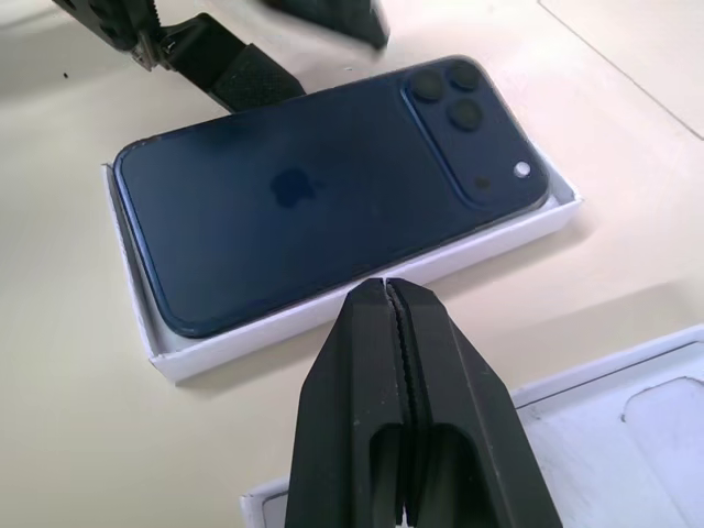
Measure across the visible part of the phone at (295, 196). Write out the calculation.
Physical size: about 15.9 cm
Edges: (138, 250), (515, 122)
Size in pixels = sqrt((515 - 138)^2 + (250 - 122)^2) = 398 px
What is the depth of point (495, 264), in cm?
18.2
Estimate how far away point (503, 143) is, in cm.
18.1
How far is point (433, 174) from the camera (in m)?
0.17
